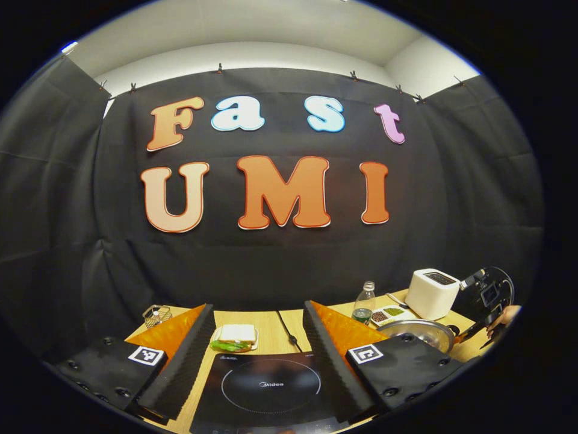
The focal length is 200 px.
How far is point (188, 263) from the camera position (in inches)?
24.06

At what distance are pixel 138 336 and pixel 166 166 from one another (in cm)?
70.9

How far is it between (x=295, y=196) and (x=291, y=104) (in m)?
0.437

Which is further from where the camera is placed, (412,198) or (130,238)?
(412,198)

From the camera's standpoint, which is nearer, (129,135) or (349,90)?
(129,135)

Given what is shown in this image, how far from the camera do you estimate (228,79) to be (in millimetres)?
634

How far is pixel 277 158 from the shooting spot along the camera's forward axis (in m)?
0.635

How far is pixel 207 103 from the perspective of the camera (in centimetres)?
61.2

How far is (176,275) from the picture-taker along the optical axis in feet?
1.988

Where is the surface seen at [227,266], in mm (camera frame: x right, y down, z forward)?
(-213, 201, 631)

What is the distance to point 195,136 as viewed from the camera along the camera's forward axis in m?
0.599

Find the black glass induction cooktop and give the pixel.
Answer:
[270, 389]

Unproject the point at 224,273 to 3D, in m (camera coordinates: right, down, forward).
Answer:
(-0.228, 0.236, 0.631)

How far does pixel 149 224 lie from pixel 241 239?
37.5 cm

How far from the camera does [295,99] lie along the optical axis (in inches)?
25.81

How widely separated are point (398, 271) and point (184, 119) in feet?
3.851

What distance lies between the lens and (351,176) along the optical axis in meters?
0.669
